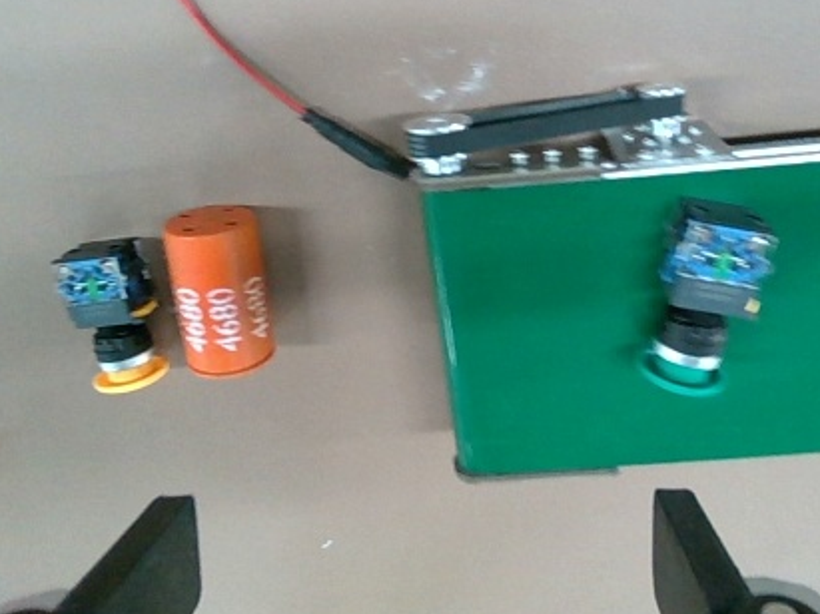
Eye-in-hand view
i need the depth for the orange cylinder
Answer in centimeters. -> approximately 36.9 cm
Determine the length of the orange cylinder. Answer in centimeters. -> approximately 8.6 cm
I'm about to grab the orange cylinder. How wide is it? Answer in centimeters. -> approximately 4.5 cm
